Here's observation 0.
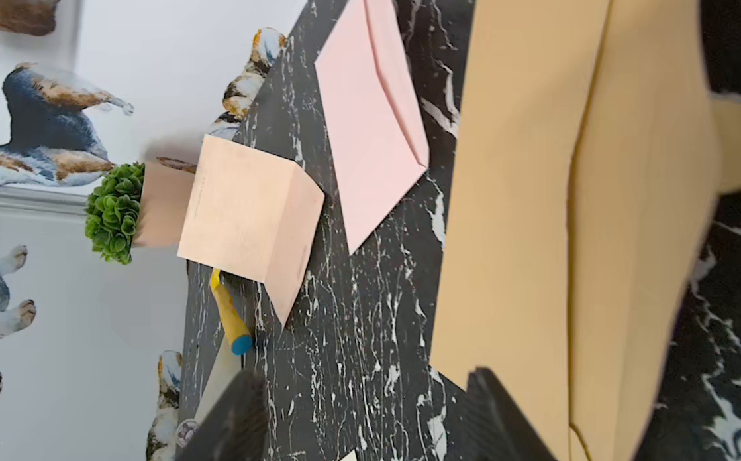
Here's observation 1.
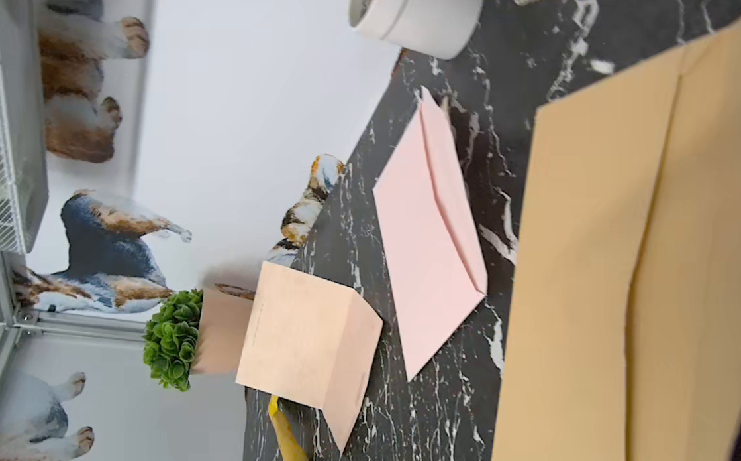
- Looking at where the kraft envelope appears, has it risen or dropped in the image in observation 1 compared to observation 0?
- dropped
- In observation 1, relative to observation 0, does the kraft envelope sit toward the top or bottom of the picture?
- bottom
